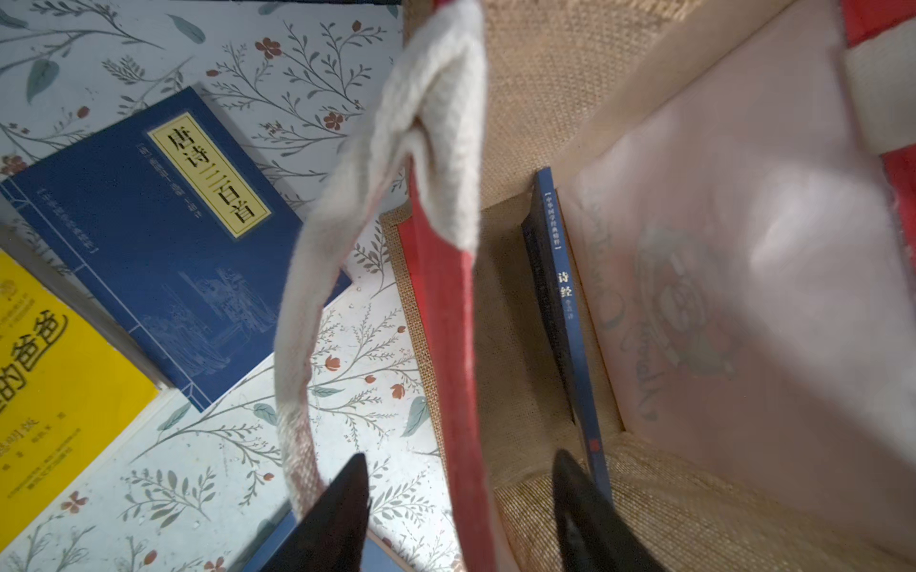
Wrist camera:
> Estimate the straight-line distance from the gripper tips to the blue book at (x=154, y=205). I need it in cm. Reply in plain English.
The separation between the fingertips and the blue book at (x=154, y=205) measures 26.8cm.
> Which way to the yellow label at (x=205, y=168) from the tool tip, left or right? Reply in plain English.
Relative to my fingers, the yellow label at (x=205, y=168) is on my left.
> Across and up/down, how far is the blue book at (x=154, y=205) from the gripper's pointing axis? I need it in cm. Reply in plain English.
The alignment correction needed for the blue book at (x=154, y=205) in the end effector's frame is 21.2cm to the left and 3.3cm up.
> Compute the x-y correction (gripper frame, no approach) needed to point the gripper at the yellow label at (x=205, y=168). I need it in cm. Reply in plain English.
To line the gripper up with the yellow label at (x=205, y=168) in its own frame, it should move 18.5cm to the left and 5.4cm up.
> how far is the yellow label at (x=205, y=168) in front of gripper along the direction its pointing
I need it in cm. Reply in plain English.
The yellow label at (x=205, y=168) lies ahead of the gripper tips, along the gripper axis, by 18.5cm.
